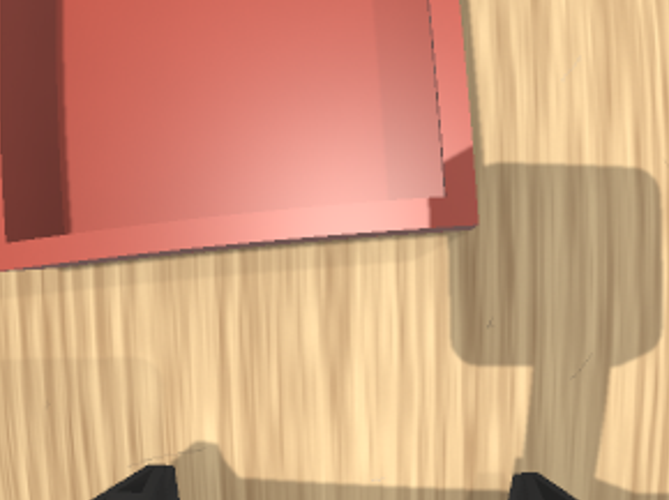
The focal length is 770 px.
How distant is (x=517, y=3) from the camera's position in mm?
145

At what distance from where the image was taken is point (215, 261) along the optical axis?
0.500ft

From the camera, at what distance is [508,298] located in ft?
0.475

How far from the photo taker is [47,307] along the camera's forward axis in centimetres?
15.8

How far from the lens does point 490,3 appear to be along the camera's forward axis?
0.477 ft

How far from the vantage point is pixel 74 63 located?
15.4 centimetres

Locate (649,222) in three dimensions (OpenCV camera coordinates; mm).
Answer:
(61, -7, 141)

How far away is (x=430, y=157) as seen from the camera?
14.4 cm

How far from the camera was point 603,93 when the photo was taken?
0.142 meters

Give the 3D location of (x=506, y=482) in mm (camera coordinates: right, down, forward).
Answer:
(34, 46, 144)

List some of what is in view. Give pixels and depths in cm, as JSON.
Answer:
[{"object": "tray", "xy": [215, 35], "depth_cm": 15.0}]
